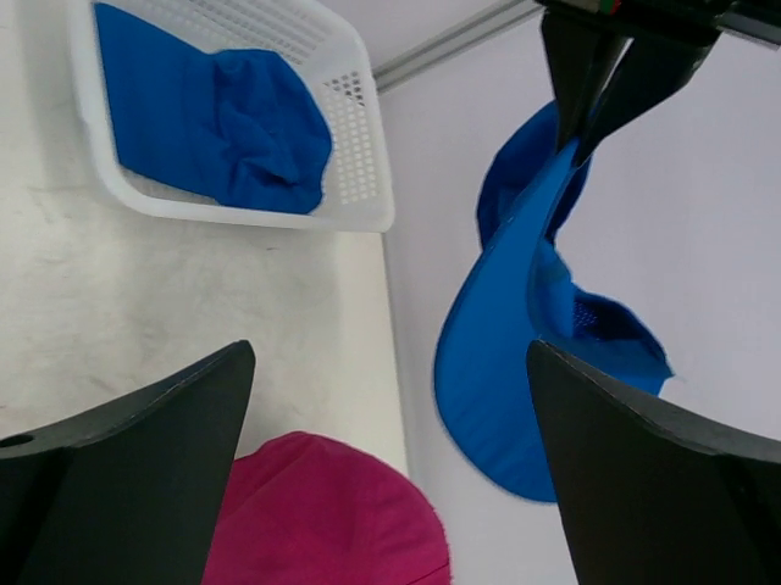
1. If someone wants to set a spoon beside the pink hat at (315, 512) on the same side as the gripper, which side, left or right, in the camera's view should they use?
right
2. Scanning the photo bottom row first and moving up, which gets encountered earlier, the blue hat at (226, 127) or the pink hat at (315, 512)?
the pink hat
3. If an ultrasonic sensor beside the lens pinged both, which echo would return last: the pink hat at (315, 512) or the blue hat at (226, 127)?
the blue hat
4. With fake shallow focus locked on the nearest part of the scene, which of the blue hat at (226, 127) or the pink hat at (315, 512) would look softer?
the blue hat
